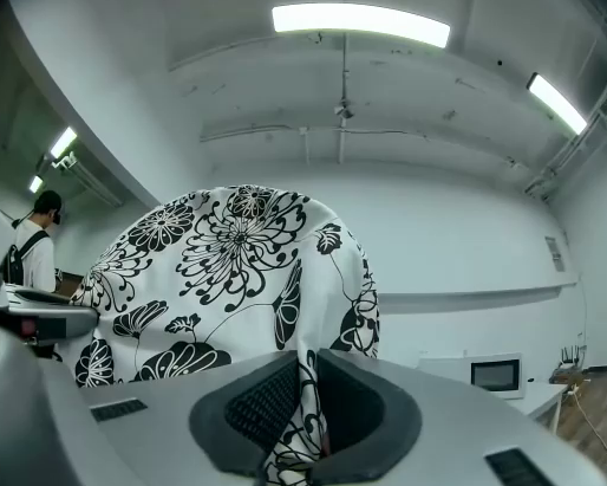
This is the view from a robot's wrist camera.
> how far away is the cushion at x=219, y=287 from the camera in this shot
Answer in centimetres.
Close to 14.5 cm.
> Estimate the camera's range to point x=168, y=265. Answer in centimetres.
Roughly 15.9 cm from the viewpoint.
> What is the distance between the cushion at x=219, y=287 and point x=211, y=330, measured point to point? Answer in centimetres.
Approximately 3.7 cm.
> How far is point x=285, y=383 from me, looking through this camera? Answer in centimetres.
Roughly 7.5 cm from the viewpoint.
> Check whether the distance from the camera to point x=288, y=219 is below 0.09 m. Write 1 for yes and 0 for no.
0
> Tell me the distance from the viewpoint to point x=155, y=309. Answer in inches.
Estimated at 5.3 in.
